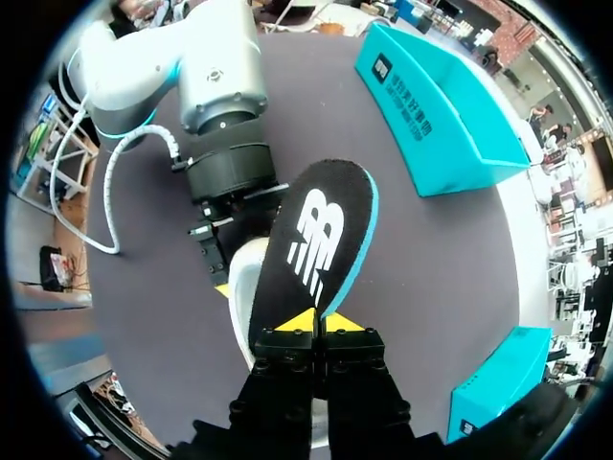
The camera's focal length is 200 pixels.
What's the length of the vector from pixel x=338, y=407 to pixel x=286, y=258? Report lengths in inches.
Close to 3.4 inches.
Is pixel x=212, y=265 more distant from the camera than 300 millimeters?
no
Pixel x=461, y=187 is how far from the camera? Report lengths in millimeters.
Roughly 303 millimeters from the viewpoint.
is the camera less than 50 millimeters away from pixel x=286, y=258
no
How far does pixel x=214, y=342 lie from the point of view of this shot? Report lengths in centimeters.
I'd say 21.6 centimeters.
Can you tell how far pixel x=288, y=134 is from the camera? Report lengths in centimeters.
Somewhere near 28.9 centimeters.
